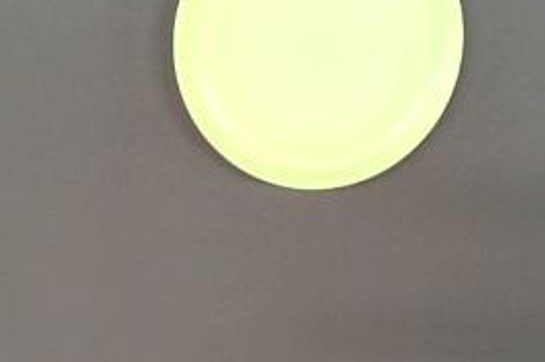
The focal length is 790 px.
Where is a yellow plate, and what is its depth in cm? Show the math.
Position in the image: (320, 15)
Opposite edges: (173, 39), (462, 39)
Apparent size = 462 − 173 = 289 px
Actual size ≈ 18.6 cm
Distance = focal length × actual size / apparent size = 790 × 18.6 / 289 = 50.8 cm
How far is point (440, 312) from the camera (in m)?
0.587
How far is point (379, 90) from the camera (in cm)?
52.5
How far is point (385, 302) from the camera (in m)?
0.585
